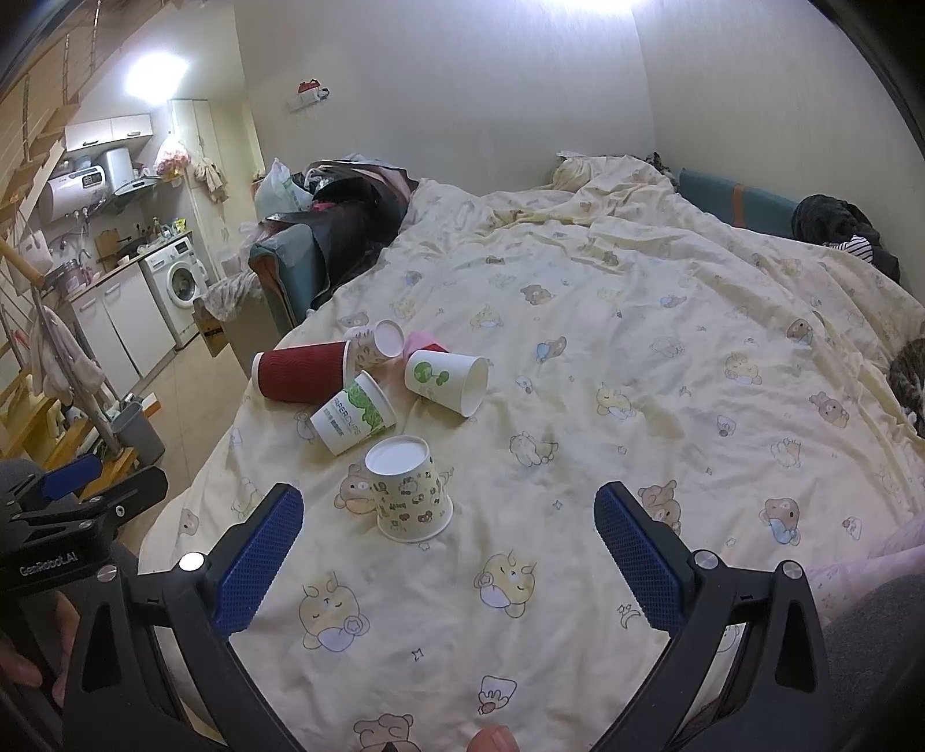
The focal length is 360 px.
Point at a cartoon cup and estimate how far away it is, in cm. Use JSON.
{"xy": [412, 502], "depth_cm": 27.1}
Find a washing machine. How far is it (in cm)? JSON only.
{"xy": [174, 275], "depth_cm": 214.0}
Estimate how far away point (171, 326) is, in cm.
211.8
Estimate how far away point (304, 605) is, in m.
0.223
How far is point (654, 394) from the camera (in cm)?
37.4
